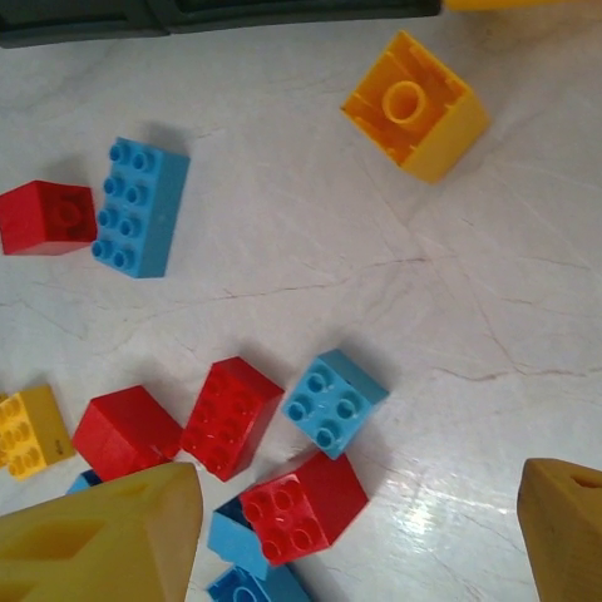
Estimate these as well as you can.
Question: If the gripper and the long blue brick located at column 142, row 203 were listed in the camera's left-to-right order, would the long blue brick located at column 142, row 203 come last?
Answer: no

Question: Which would be the incorrect pick if the instruction was 'take the one on the right in this view', the long blue brick located at column 142, row 203 or the upturned yellow block located at column 414, row 102?
Answer: the long blue brick

Question: Does a band rising from the image's bottom edge touch the long blue brick located at column 142, row 203 before it touches the upturned yellow block located at column 414, row 102?
Answer: yes

